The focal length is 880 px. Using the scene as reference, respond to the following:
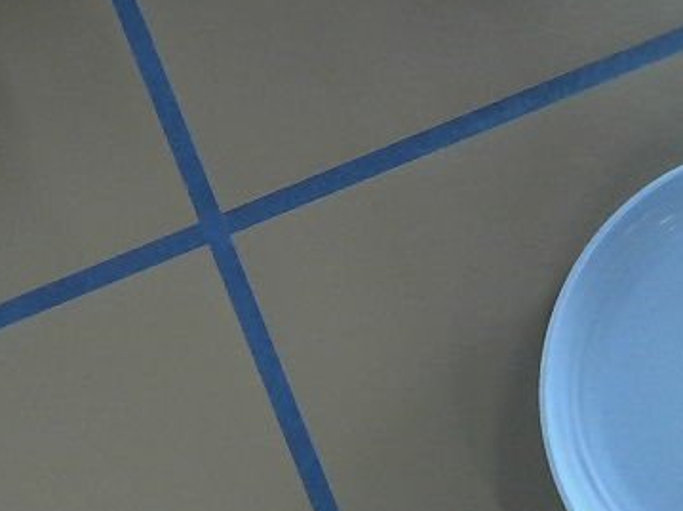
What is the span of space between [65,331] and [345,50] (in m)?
0.17

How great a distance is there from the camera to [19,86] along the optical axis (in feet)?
1.24

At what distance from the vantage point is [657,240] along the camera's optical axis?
38.0 cm

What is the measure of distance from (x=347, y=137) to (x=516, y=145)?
7.2cm

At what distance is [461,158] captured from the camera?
1.268 feet

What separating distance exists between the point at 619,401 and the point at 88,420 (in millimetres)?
224

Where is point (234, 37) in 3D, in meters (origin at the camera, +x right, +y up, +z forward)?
(-0.046, 0.094, 0.385)

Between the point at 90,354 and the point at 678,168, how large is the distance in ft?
0.83

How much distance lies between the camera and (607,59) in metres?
0.39

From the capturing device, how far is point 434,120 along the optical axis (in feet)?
1.27

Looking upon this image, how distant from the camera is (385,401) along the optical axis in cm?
37.6

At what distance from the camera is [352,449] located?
0.37 meters

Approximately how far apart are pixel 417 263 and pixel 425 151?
48mm

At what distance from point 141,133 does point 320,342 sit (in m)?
0.12

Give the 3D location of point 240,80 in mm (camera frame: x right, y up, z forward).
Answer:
(-44, 75, 383)

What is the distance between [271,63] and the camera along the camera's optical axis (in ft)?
1.26

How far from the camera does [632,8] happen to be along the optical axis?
396mm

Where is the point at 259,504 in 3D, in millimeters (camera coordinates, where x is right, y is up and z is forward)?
(-34, -105, 368)
